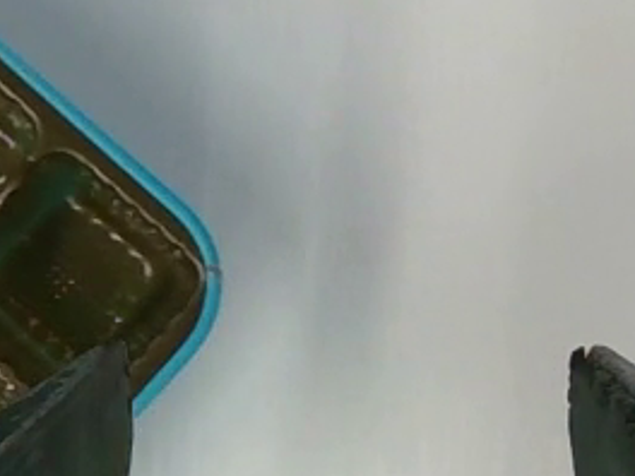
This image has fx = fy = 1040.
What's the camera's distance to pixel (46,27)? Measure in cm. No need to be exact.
Depth: 26 cm.

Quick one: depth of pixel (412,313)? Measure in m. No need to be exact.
0.28 m.

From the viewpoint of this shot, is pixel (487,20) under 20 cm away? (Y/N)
N.

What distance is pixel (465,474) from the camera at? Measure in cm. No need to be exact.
It's 28 cm away.

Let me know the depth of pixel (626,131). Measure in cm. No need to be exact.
Roughly 29 cm.

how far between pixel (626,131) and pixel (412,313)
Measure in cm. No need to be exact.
Best guess: 8 cm.

